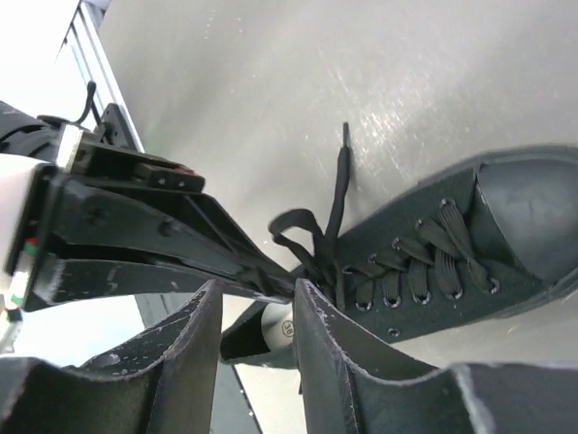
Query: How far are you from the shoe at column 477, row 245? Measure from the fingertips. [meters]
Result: 0.118 m.
